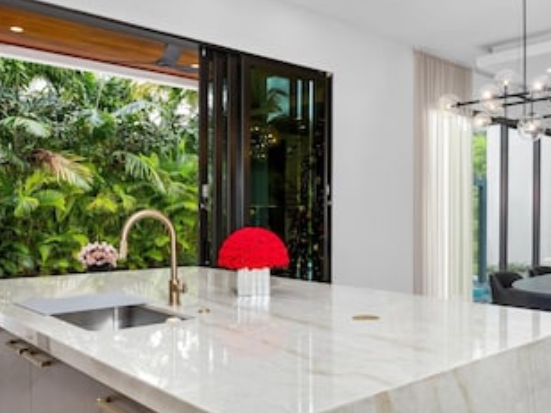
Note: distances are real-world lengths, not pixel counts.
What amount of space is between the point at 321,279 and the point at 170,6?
2534 mm

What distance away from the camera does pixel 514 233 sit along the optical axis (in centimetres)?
835

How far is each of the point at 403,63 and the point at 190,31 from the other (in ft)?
8.39

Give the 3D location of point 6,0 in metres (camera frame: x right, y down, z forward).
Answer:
(-1.58, -1.22, 3.74)

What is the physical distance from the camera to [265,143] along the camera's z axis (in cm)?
493

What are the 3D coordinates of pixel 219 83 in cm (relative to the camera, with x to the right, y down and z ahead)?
(-42, -96, 471)

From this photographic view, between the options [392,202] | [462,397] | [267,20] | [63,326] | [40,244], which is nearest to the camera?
[462,397]

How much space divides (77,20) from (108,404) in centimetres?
330

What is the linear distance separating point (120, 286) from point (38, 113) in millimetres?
6774

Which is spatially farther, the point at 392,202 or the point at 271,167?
the point at 392,202

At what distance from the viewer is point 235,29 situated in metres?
4.71

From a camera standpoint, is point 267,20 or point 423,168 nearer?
point 267,20

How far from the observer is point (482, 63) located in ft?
21.0

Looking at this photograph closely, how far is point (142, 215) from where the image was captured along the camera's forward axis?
242cm

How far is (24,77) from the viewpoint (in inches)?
341

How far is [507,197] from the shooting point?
7.94 m

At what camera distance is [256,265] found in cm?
218

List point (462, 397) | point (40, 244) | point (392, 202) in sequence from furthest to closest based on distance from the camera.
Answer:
point (40, 244), point (392, 202), point (462, 397)

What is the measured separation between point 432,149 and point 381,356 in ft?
17.2

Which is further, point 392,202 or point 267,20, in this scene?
point 392,202

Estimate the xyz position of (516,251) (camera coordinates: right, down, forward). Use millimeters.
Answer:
(3600, 667, 8405)

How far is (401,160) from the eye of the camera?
5976 millimetres

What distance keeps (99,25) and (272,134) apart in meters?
1.55
